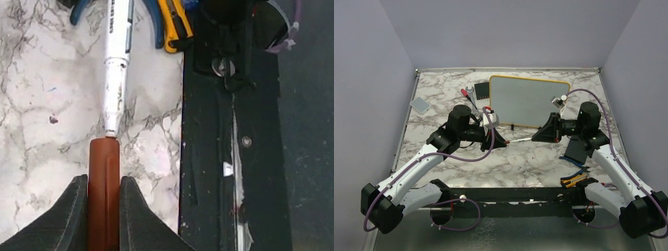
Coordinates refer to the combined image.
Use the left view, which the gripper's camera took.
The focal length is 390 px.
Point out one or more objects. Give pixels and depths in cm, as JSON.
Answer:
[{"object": "red-brown plastic cap", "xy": [102, 196], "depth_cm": 12.8}, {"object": "yellow utility knife", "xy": [165, 5], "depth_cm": 48.9}]

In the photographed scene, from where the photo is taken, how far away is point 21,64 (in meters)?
0.408

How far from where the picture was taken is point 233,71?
1.596 feet

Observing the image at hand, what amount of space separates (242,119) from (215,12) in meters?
0.138

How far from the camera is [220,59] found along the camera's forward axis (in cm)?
48.9

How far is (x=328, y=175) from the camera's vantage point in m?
0.474

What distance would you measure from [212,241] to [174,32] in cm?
24.5

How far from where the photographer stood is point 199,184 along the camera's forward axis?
0.418 m

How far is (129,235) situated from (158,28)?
414 mm

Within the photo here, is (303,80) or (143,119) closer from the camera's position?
(143,119)

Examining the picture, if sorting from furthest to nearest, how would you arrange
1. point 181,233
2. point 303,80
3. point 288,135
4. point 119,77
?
1. point 303,80
2. point 288,135
3. point 181,233
4. point 119,77

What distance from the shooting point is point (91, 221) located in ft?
0.411

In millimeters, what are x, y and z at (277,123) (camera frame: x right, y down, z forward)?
(131, -1, 482)

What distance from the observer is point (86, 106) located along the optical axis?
412mm

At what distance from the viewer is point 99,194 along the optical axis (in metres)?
0.128

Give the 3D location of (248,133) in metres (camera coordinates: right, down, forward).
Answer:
(0.093, 0.010, 0.462)

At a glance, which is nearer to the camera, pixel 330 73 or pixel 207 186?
pixel 207 186

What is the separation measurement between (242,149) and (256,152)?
0.017m
